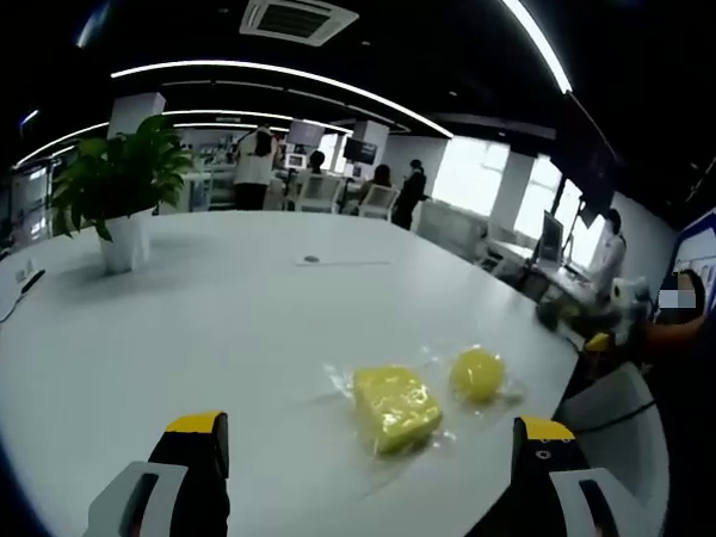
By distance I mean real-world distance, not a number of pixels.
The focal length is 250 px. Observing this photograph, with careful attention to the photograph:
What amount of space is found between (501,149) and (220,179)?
4.926m

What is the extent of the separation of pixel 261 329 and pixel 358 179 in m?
3.656

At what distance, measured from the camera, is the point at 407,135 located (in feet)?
19.319

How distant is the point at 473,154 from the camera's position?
461.1 cm

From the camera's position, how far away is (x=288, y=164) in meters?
3.135

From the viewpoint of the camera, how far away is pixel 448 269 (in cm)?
82.0

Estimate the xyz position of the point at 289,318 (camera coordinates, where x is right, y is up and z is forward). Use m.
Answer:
(-0.108, -0.076, 0.380)

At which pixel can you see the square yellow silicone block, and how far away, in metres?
(395, 407), 0.213 metres

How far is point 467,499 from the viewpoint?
0.485 feet

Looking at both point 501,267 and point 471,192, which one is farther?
point 471,192

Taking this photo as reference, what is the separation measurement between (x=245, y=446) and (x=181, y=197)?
303.0 centimetres

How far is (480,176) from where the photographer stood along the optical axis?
4533mm

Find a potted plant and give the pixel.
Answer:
(122, 185)

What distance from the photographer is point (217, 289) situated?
405 mm

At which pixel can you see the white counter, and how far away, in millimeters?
[215,334], 301 millimeters

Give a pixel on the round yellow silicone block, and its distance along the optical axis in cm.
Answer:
(479, 374), 28.4 cm

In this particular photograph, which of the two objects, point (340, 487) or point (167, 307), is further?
point (167, 307)

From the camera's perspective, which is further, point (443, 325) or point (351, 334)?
point (443, 325)

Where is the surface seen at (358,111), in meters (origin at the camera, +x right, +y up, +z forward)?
(-0.035, 3.609, 4.976)

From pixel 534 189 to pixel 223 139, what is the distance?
23.540ft

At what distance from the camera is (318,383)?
0.272 m
